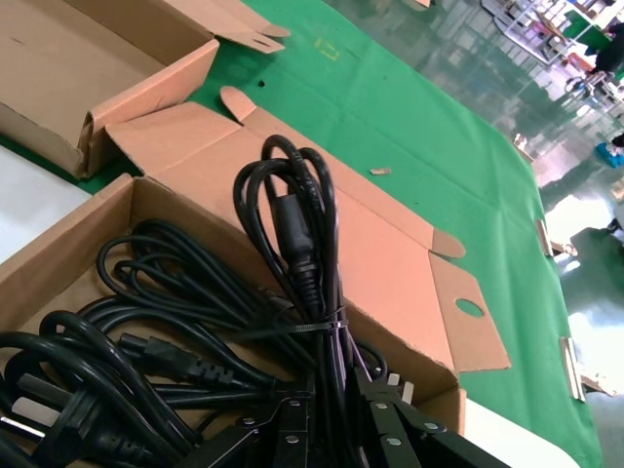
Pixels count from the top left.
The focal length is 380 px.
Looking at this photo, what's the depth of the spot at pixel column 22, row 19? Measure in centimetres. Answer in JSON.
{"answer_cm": 32.0}
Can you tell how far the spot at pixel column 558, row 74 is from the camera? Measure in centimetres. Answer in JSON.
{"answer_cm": 582.4}
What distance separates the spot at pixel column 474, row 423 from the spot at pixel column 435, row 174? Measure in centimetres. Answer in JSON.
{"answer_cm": 32.4}
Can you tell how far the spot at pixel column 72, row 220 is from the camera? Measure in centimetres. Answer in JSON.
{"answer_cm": 18.5}
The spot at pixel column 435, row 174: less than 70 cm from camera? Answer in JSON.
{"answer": true}
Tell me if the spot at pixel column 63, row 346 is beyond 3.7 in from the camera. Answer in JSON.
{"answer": true}
